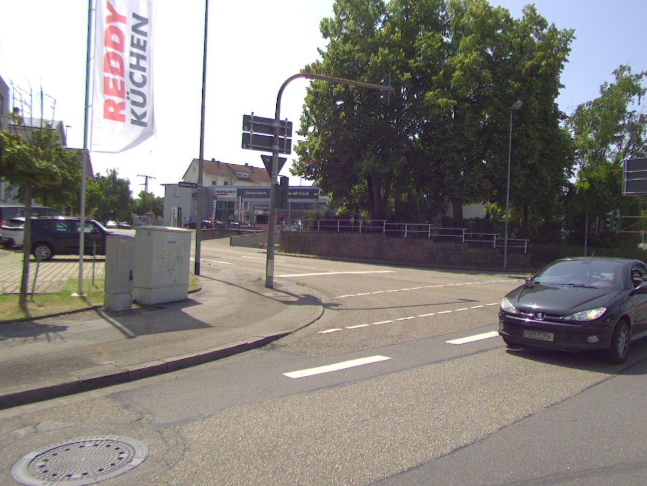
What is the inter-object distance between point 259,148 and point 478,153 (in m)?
22.2

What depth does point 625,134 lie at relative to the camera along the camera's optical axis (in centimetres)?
3676

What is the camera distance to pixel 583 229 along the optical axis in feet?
111

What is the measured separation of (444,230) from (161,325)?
3067 cm

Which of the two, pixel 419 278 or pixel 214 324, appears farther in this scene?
pixel 419 278

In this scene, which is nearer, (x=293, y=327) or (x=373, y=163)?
(x=293, y=327)

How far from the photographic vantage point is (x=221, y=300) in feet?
36.7

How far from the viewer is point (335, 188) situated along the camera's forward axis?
38014mm

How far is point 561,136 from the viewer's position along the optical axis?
33.8 m

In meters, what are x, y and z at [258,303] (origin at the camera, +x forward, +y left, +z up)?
(11.32, 1.48, -1.33)

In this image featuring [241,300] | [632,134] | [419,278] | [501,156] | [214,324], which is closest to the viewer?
[214,324]

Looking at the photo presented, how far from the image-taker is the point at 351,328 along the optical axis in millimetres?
8877

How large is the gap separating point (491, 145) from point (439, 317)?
2595cm

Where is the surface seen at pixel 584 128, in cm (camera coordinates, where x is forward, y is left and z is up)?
(3931, -2082, 878)

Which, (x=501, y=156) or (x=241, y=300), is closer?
(x=241, y=300)

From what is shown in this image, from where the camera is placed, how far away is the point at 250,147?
46.6 feet

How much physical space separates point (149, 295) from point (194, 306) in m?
0.97

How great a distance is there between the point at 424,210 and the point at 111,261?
64114mm

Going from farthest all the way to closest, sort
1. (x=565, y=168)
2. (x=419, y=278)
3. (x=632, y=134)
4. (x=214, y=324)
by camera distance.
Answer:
(x=632, y=134)
(x=565, y=168)
(x=419, y=278)
(x=214, y=324)

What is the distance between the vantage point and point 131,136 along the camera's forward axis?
11440 millimetres

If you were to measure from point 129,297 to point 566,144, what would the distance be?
106 ft

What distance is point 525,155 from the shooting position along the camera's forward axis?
32434mm

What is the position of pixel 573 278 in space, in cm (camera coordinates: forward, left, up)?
(882, -448, -61)
